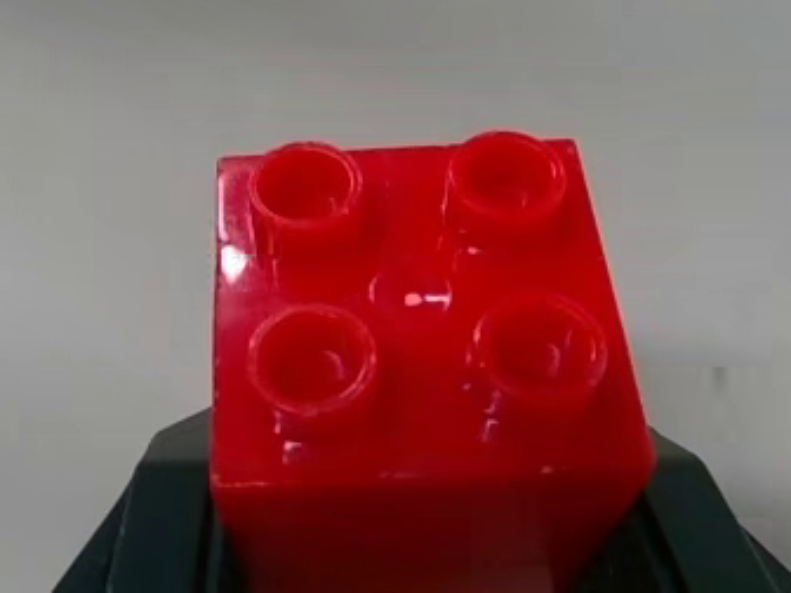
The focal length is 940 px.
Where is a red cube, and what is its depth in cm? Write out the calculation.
Pixel: (431, 448)
Endpoints: (215, 393), (631, 369)
Span in pixels = √((631 − 215)² + (393 − 369)²) = 417 px
Actual span ≈ 3.2 cm
Depth = focal length × actual span ÷ span in pixels = 940 × 3.2 ÷ 417 = 7.2 cm
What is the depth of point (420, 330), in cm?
7.2
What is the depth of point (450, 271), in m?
0.075
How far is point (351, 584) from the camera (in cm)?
8.0
